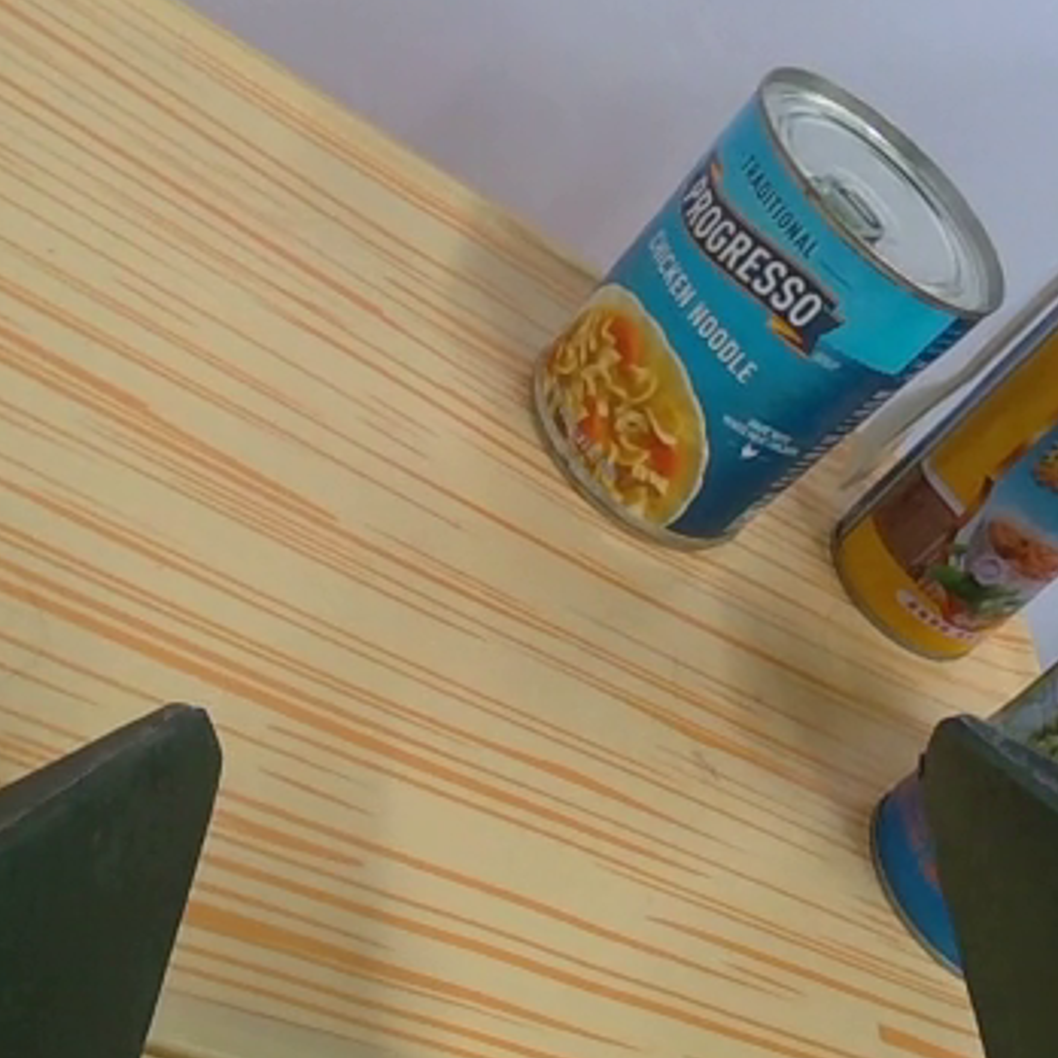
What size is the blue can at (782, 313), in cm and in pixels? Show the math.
Physical size ~ 13.3 cm
Edges: (617, 516), (917, 148)
Apparent size = sqrt((917 - 617)**2 + (516 - 148)**2) = 475 px
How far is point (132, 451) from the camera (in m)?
0.248
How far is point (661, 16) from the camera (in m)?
0.455
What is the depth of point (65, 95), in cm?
30.1
